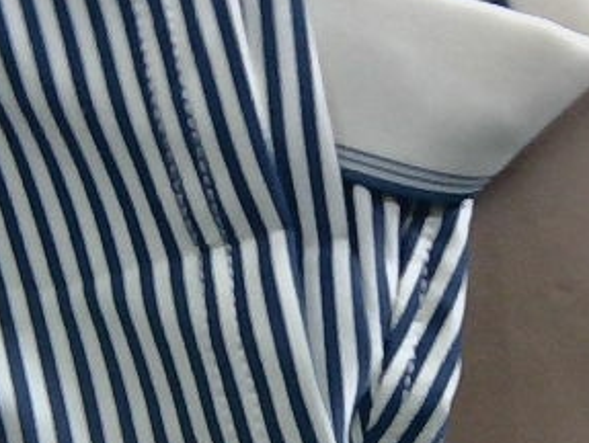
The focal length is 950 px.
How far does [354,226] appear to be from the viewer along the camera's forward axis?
0.632 ft

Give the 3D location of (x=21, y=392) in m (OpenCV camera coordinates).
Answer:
(-0.055, 0.034, 0.190)

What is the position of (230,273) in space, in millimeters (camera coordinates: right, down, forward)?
(-13, 11, 189)

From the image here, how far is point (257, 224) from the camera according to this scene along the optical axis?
0.191 metres

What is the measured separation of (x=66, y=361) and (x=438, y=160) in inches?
3.38

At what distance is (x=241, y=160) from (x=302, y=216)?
0.66 inches

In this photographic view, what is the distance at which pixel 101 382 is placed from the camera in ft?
0.636

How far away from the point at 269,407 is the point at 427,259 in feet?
0.146

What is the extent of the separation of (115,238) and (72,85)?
0.032m

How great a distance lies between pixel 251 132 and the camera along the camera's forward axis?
0.186m

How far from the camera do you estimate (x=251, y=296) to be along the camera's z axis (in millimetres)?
186

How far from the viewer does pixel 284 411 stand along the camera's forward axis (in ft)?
0.602

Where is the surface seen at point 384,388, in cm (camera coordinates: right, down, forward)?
(1.8, 3.4, 19.0)

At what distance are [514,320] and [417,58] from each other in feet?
0.191

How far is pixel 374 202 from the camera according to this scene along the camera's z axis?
19.1 cm

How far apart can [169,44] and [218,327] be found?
0.185ft

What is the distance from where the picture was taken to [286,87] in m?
0.189

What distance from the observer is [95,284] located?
0.637 feet
